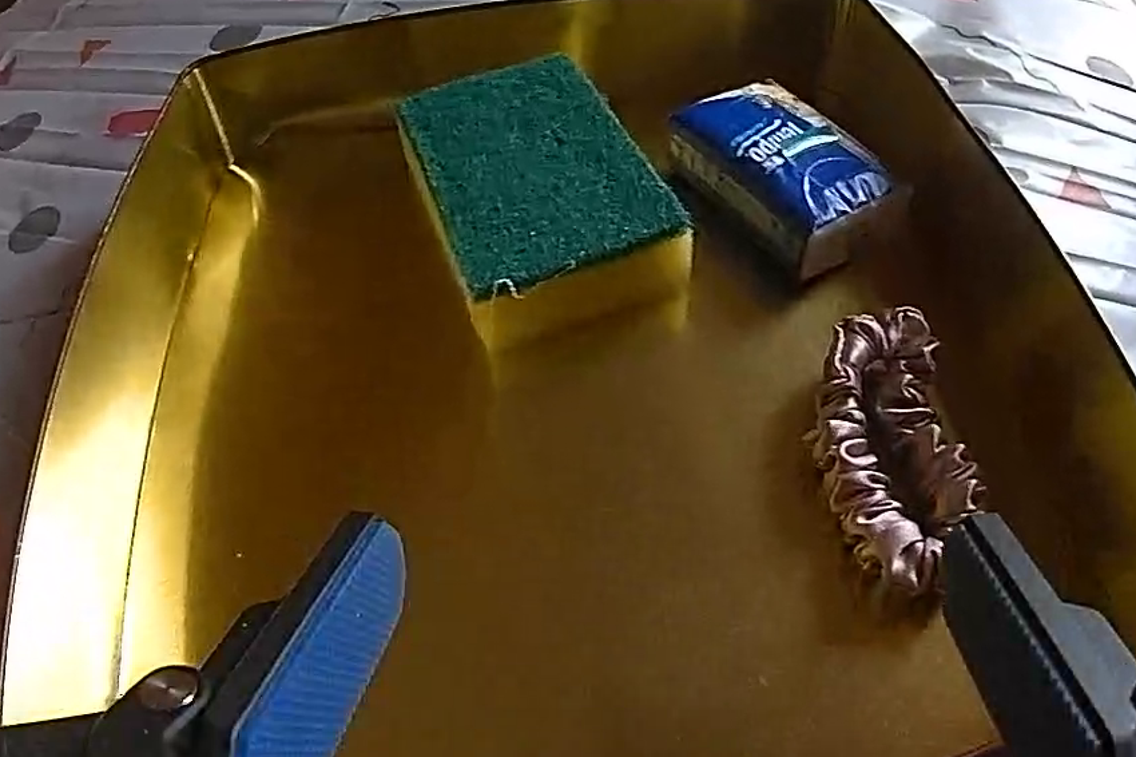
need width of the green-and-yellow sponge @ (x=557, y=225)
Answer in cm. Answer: 6.9 cm.
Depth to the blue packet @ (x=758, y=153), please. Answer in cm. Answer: 26.9 cm.
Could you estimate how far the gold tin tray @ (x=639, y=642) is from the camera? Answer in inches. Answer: 7.5 in.
